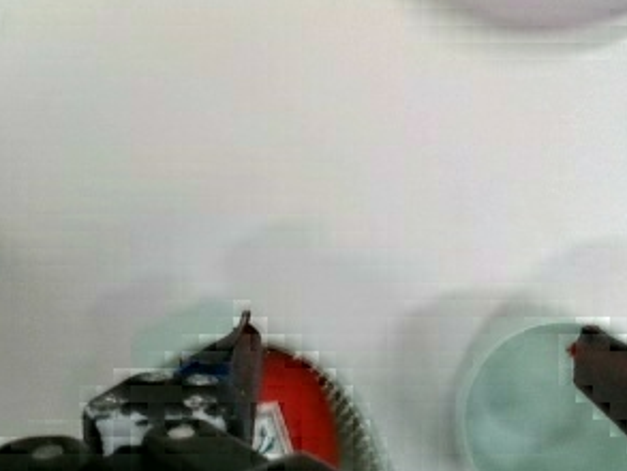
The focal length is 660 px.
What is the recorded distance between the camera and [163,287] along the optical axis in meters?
0.411

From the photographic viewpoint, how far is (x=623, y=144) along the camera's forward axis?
0.459 meters

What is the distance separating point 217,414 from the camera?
11.1 cm

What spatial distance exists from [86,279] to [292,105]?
170mm

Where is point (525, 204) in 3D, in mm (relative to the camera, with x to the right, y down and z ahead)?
(142, -21, 450)

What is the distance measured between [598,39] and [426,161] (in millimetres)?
146

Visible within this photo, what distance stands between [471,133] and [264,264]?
0.164 meters

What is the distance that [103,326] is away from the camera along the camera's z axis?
0.408 metres

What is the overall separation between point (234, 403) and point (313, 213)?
319 mm

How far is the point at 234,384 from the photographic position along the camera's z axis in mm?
122

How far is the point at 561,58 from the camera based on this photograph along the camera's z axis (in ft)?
1.487

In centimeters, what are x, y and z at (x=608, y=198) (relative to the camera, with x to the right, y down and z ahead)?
(20.0, -2.6, 45.8)

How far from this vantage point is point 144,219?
405mm

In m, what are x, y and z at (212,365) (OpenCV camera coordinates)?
(-0.020, 0.026, 0.130)

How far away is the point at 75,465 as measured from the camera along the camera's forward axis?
0.093m

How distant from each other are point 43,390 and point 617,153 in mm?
407

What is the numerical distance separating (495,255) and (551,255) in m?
0.038

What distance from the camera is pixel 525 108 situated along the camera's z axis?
1.476ft
